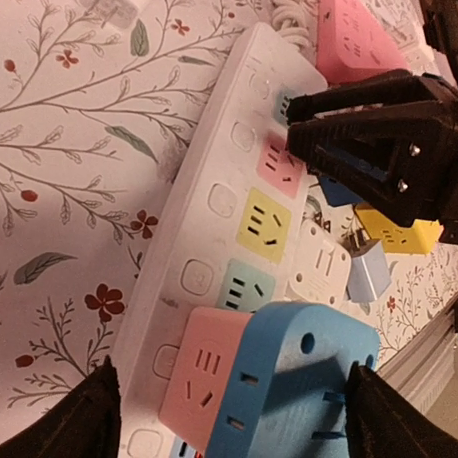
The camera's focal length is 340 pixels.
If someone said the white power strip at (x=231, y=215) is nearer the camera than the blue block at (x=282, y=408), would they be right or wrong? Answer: wrong
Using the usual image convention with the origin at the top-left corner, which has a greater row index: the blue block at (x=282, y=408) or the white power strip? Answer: the blue block
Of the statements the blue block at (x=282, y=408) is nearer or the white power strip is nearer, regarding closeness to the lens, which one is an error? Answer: the white power strip is nearer
